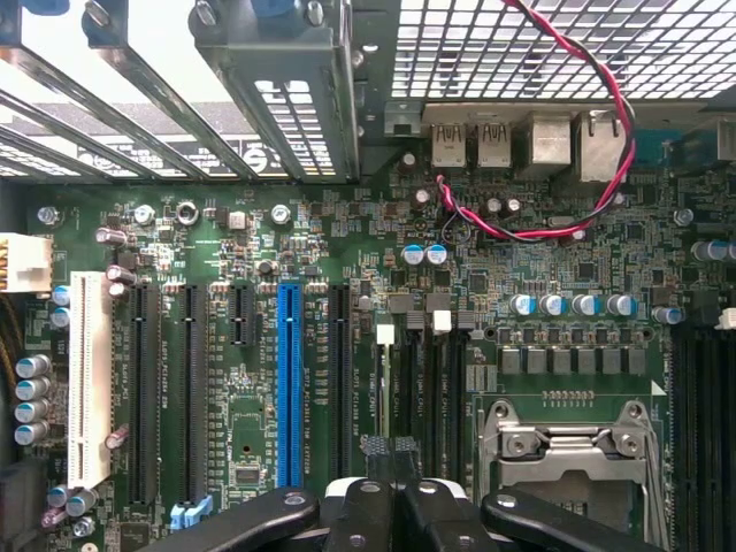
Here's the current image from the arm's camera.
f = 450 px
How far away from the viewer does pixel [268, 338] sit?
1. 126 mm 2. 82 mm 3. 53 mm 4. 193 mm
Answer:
4
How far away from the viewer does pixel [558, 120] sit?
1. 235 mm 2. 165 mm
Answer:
2
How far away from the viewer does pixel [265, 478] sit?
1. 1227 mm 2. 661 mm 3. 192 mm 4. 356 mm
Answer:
3
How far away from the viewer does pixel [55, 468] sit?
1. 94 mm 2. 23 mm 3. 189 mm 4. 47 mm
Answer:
3
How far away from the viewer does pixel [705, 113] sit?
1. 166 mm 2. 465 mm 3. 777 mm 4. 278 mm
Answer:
1
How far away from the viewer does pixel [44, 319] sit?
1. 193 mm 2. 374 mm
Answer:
1
